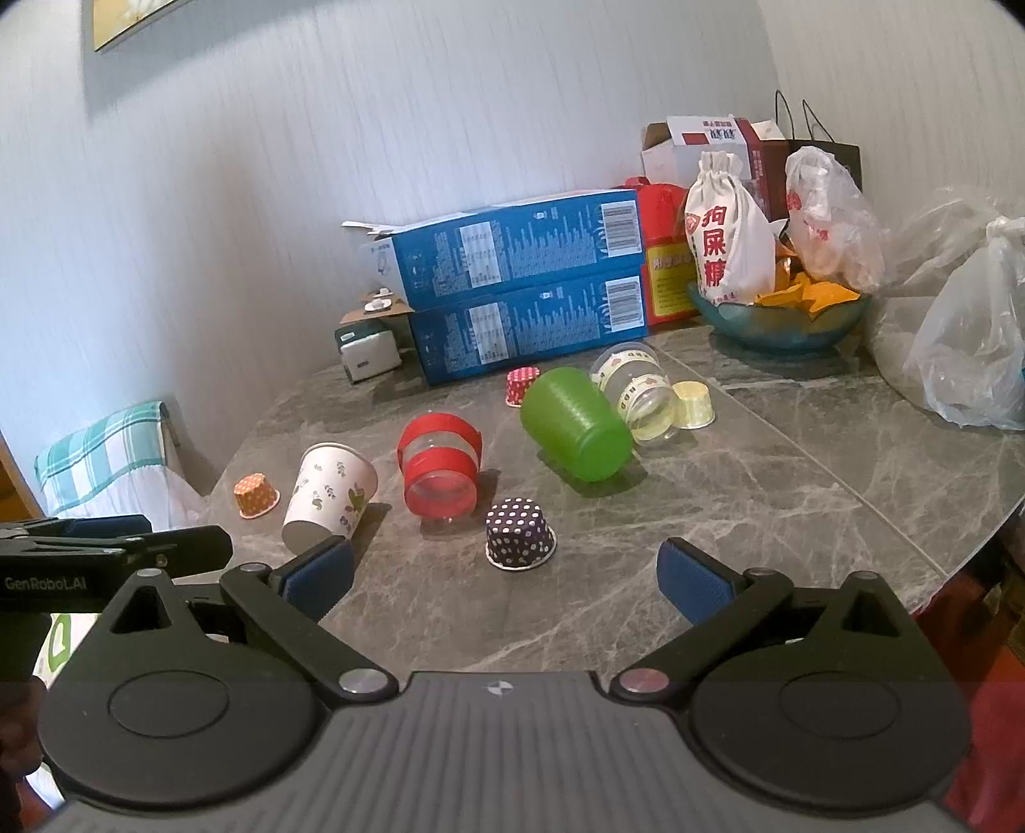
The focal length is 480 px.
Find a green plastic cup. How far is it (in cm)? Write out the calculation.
Pixel: (567, 414)
Endpoints: (535, 380), (619, 469)
Size in the image = √((619 − 535)² + (469 − 380)²) = 122 px
Real size ≈ 10.0 cm
Distance from the camera = focal length × real size / size in the image = 480 × 10.0 / 122 = 39.3 cm
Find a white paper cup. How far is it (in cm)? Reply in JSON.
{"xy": [336, 484], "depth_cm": 35.1}
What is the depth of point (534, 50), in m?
0.65
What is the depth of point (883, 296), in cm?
39.3
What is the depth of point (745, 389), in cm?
44.9
